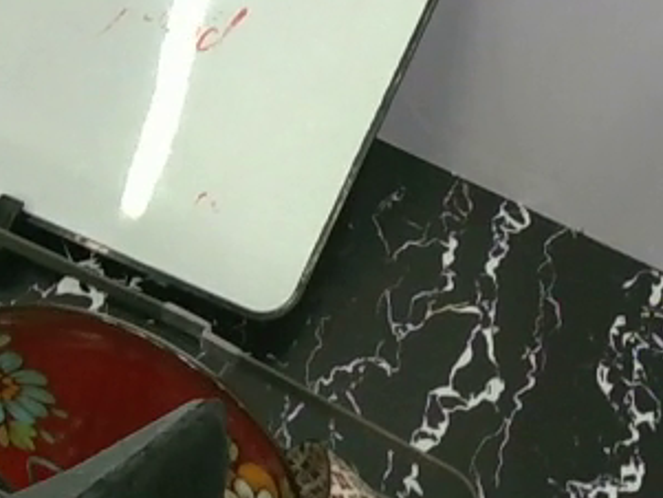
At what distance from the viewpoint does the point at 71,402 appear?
1.251 ft

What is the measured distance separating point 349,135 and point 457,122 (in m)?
0.16

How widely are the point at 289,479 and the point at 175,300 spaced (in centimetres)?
21.1

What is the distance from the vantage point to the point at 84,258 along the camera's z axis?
1.790 feet

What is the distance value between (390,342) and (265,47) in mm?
196

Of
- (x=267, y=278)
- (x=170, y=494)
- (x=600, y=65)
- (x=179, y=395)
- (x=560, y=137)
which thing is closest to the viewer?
(x=170, y=494)

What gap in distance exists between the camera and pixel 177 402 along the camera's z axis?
0.35m

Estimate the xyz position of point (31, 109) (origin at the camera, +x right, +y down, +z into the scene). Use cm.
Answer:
(-16.8, -7.9, 53.1)

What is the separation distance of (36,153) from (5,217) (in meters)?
0.04

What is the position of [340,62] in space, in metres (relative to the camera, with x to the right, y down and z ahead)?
(0.007, -0.110, 0.529)

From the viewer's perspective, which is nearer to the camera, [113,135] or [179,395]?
[179,395]

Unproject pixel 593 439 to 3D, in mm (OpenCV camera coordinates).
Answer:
(171, 125, 541)

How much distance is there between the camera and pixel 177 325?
1.738 ft

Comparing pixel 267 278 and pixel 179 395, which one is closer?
pixel 179 395

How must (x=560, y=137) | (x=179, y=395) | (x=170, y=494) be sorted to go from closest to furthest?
(x=170, y=494) < (x=179, y=395) < (x=560, y=137)

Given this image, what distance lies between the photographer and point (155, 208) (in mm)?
525

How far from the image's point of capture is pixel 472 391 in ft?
1.79

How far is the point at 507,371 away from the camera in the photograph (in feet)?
1.85

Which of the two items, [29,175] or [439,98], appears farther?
[439,98]

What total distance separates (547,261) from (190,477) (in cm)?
54.3

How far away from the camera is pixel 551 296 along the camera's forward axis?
62.1 cm

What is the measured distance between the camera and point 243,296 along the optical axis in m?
0.52

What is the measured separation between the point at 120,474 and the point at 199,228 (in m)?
0.42
